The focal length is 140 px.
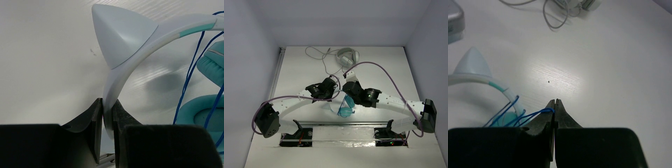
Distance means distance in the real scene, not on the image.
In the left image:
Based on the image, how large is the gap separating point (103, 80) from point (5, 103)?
176 mm

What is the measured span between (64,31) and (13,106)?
0.528 ft

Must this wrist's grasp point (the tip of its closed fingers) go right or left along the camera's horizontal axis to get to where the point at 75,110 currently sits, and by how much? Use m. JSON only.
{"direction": "left", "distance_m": 0.062}

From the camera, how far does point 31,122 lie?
24.9cm

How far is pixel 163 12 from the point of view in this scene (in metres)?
0.201

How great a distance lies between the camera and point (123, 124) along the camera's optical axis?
0.079 m

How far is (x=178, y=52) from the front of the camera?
22.1cm

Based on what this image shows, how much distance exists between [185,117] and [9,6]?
0.928 feet

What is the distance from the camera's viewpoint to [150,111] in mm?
252

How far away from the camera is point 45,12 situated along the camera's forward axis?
0.639 ft

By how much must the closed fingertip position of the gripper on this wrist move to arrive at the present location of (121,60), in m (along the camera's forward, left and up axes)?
(-0.049, -0.012, 0.035)

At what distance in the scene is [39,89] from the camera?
0.230 meters

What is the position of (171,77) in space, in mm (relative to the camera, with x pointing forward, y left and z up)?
(234, -100, 14)

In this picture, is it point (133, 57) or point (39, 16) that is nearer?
point (133, 57)

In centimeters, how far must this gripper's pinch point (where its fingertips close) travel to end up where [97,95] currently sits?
9.1

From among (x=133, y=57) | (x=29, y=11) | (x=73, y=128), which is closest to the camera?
(x=73, y=128)

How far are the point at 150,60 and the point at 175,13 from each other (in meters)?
0.077

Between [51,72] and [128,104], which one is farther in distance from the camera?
[128,104]

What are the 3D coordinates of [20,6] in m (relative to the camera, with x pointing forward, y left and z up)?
(0.191, 0.131, 0.112)

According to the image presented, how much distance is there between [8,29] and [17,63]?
50 mm

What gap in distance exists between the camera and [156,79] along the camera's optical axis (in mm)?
234

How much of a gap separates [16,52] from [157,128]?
0.247 m

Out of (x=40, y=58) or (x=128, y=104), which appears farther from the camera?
(x=128, y=104)

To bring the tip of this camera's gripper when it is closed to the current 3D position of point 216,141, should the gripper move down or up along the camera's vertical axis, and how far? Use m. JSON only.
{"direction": "down", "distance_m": 0.044}

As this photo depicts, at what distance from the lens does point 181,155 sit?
0.029 meters

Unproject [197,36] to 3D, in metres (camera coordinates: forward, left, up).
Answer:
(0.214, -0.133, 0.078)

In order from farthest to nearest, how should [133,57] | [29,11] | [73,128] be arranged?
[29,11] > [133,57] > [73,128]
